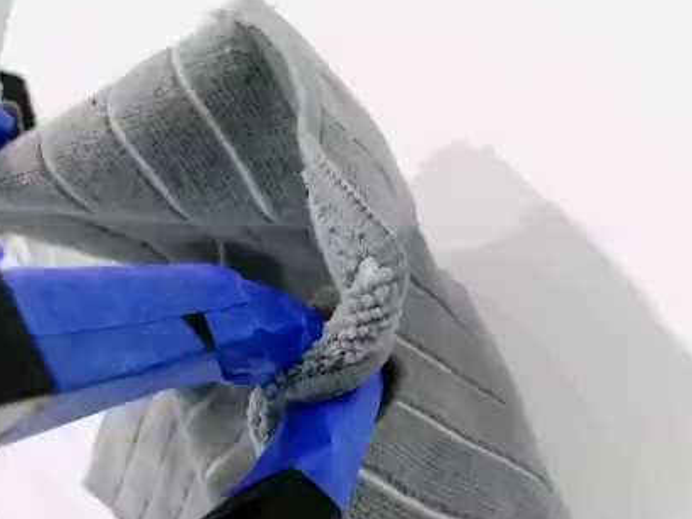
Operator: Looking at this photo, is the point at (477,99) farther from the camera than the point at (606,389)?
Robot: Yep.
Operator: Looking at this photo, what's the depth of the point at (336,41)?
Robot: 12.7 in.
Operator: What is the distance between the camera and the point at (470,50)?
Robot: 10.7 in.
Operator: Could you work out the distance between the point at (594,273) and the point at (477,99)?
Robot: 3.1 in.
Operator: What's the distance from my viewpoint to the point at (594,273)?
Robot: 9.0 in.
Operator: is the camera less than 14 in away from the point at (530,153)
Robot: Yep.
